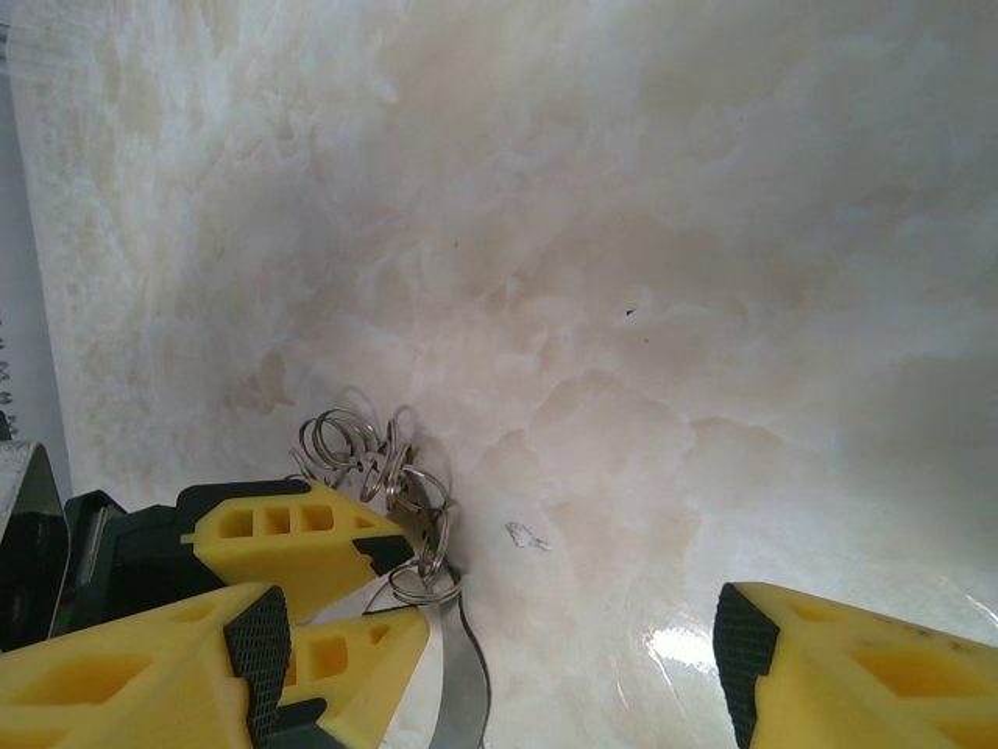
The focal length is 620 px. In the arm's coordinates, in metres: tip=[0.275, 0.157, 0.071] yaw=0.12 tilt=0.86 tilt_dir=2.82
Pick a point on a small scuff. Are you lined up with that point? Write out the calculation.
Small scuff: at (518, 531)
Where the gripper would land if lowered straight down: (702, 515)
Gap right in the picture ~ -0.056 m
Gap up in the picture ~ -0.019 m
Picture right, in the arm's axes = (cos(yaw), sin(yaw)) = (cos(0.12), sin(0.12)) = (0.993, 0.120)
Picture up, in the arm's axes = (-sin(yaw), cos(yaw)) = (-0.120, 0.993)
Move = gap right * picture right + gap up * picture up = -0.056 * (0.993, 0.120) + (-0.019) * (-0.120, 0.993) = (-0.053, -0.026) m
Goal = tip + move = (0.275, 0.157) + (-0.053, -0.026) = (0.222, 0.131) m
Distance to move = sqrt((-0.053)**2 + (-0.026)**2) = 0.059 m
Lined up (within 0.02 m)? 0.059 >= 0.02, so no
